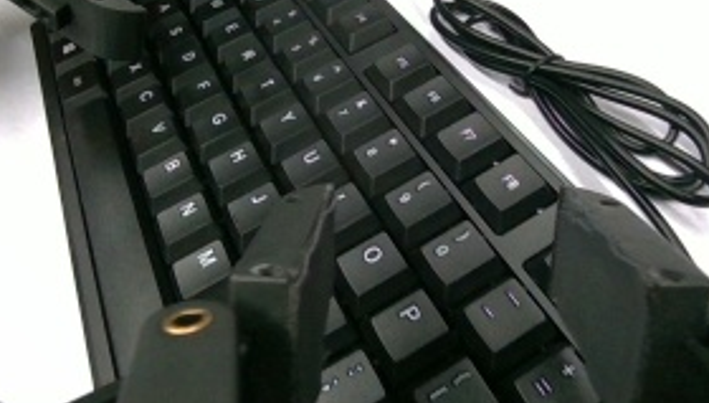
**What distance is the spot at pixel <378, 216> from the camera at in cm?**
around 15.0 cm

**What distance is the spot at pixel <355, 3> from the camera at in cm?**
around 19.8 cm

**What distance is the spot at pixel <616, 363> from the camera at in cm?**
around 7.4 cm

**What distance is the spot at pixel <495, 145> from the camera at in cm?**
around 14.7 cm

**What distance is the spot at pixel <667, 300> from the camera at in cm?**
around 6.5 cm

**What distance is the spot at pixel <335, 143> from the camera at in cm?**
around 16.5 cm

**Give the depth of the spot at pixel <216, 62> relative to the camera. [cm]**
around 20.1 cm

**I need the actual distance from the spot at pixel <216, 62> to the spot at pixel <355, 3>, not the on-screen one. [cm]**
around 5.5 cm

